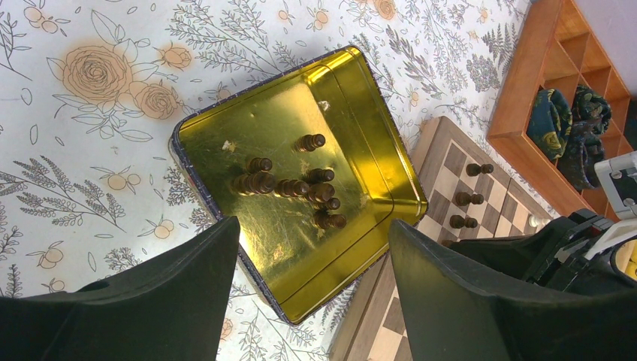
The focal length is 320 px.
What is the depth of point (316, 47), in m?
0.31
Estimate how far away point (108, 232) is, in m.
0.23
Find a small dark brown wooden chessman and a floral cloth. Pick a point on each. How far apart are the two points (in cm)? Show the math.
Small dark brown wooden chessman: pixel (476, 169), depth ≈ 37.2 cm
Floral cloth: pixel (116, 64), depth ≈ 23.1 cm
Offset in the image plane ≈ 33.6 cm
Depth offset = 37.2 - 23.1 = 14.1 cm
Straight-line distance = √(offset in the image plane² + depth offset²) = √(33.6² + 14.1²) = 36.4 cm
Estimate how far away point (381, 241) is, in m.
0.29
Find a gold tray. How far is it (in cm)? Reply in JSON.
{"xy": [303, 261], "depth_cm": 29.3}
